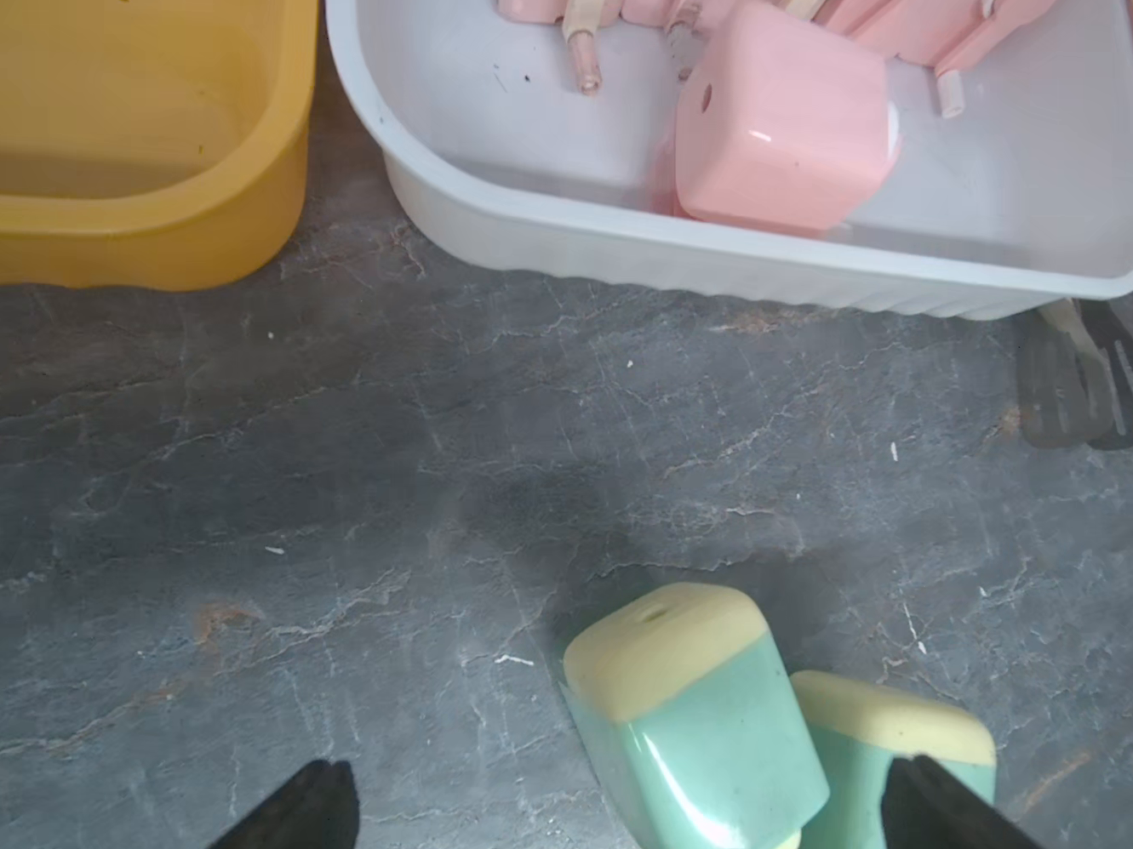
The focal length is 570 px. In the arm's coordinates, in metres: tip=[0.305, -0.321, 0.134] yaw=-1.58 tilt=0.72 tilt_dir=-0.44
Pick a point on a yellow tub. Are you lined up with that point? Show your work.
Yellow tub: pixel (56, 100)
Going straight down, the gripper lands at: (496, 661)
Gap right in the picture ≈ -0.152 m
Gap up in the picture ≈ 0.179 m
Picture right, in the arm's axes = (cos(yaw), sin(yaw)) = (cos(-1.58), sin(-1.58)) = (-0.009, -1.000)
Picture up, in the arm's axes = (-sin(yaw), cos(yaw)) = (1.000, -0.009)
Move = gap right × picture right + gap up × picture up = -0.152 × (-0.009, -1.000) + 0.179 × (1.000, -0.009) = (0.180, 0.150) m
Goal = tip + move = (0.305, -0.321) + (0.180, 0.150) = (0.485, -0.171) m
Distance to move = √(0.180² + 0.150²) = 0.234 m
Lined up (within 0.02 m)? 0.234 ≥ 0.02, so no
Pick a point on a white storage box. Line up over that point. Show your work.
White storage box: pixel (1009, 217)
Going straight down, the gripper lands at: (496, 661)
Gap right in the picture ≈ 0.279 m
Gap up in the picture ≈ 0.214 m
Picture right, in the arm's axes = (cos(yaw), sin(yaw)) = (cos(-1.58), sin(-1.58)) = (-0.009, -1.000)
Picture up, in the arm's axes = (-sin(yaw), cos(yaw)) = (1.000, -0.009)
Move = gap right × picture right + gap up × picture up = 0.279 × (-0.009, -1.000) + 0.214 × (1.000, -0.009) = (0.211, -0.281) m
Goal = tip + move = (0.305, -0.321) + (0.211, -0.281) = (0.516, -0.602) m
Distance to move = √(0.211² + (-0.281)²) = 0.351 m
Lined up to begin with (within 0.02 m)? 0.351 ≥ 0.02, so no
